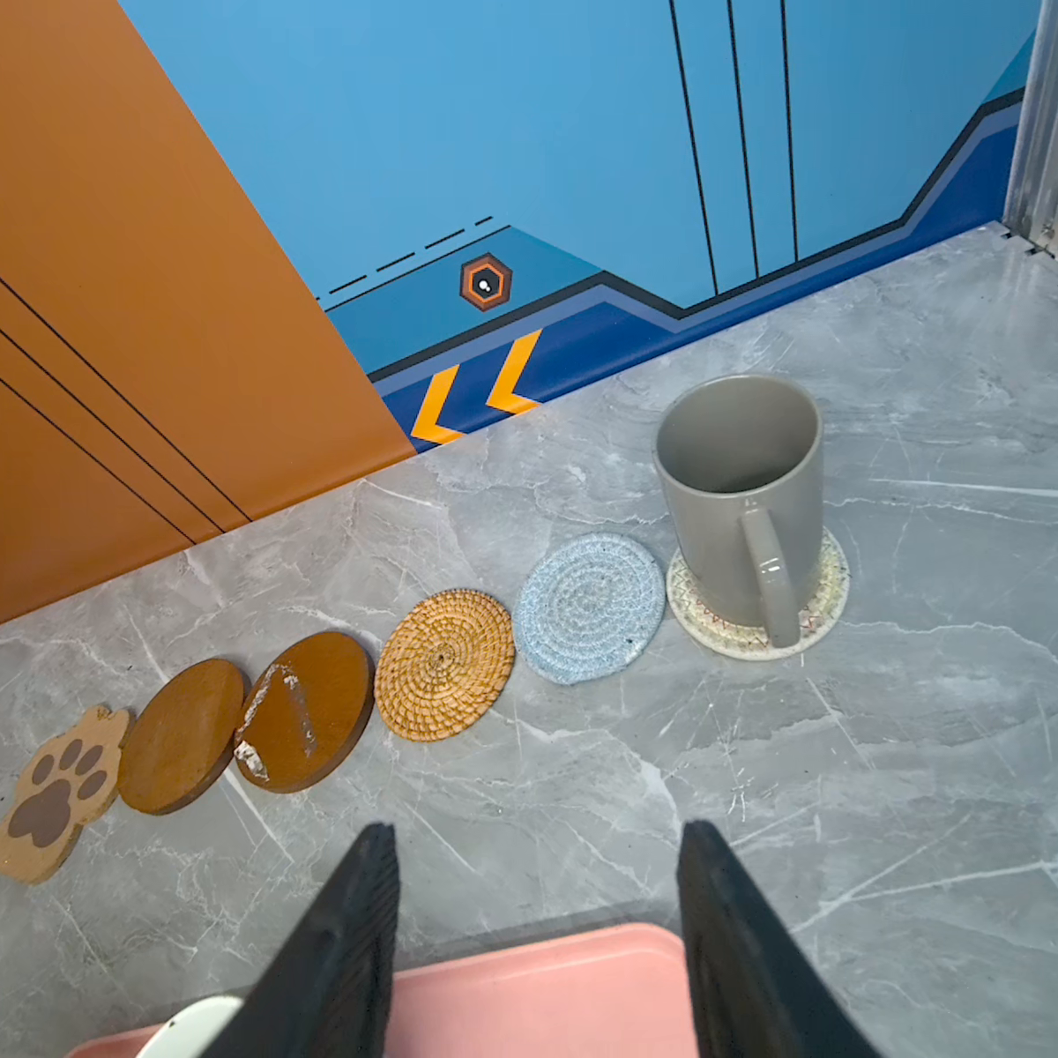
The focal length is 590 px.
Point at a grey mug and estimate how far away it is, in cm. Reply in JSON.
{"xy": [738, 512], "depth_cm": 27.0}
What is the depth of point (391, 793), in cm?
37.3
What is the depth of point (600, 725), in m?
0.352
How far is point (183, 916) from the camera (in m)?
0.372
